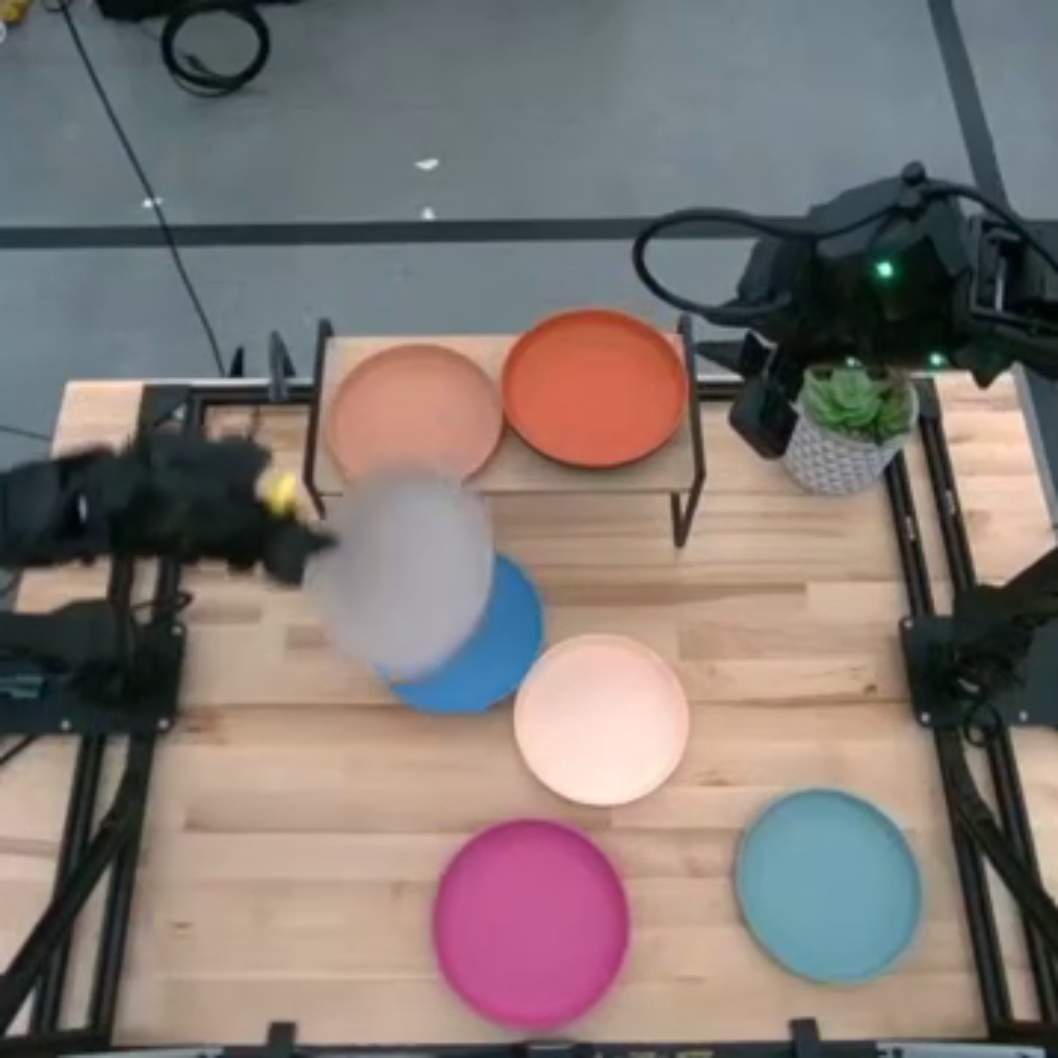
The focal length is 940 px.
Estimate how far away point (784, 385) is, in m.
0.643
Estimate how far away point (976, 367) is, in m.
0.578
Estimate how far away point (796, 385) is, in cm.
66.5
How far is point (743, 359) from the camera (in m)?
0.650
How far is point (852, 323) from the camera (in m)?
0.598
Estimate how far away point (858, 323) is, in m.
0.600
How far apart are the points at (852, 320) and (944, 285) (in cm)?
7.0
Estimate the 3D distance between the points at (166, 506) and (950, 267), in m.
0.542
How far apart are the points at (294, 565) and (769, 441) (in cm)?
37.4
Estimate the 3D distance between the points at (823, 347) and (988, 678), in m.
0.474
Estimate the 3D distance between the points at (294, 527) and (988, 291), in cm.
50.7
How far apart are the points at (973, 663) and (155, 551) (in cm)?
75.6
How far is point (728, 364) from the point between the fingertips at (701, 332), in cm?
4.3
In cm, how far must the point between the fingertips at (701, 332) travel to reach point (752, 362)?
7.9
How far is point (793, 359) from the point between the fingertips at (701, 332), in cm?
9.8
